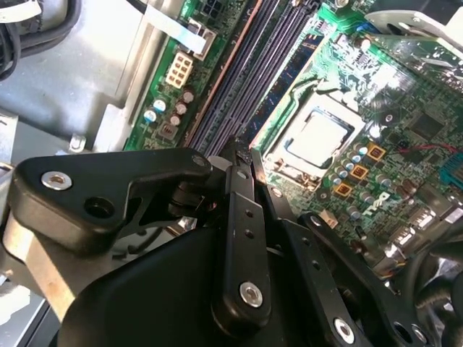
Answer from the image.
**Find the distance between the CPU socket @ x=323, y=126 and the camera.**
19.9 cm, roughly.

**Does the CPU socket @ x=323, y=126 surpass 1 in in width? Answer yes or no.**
yes

